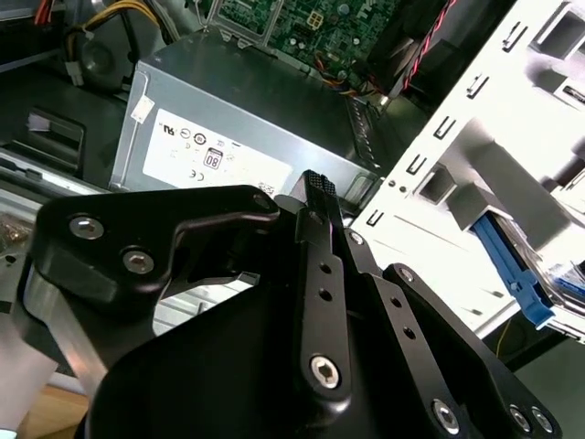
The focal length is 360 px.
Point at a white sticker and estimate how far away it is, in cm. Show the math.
Pixel: (143, 109)
Opposite edges: (135, 119), (149, 98)
Apparent size = √((149 − 135)² + (119 − 98)²) = 25 px
Actual size ≈ 1.4 cm
Depth = focal length × actual size ÷ apparent size = 360 × 1.4 ÷ 25 = 20.2 cm
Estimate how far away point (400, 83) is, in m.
0.174
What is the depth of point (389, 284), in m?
0.102
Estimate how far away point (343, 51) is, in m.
0.296
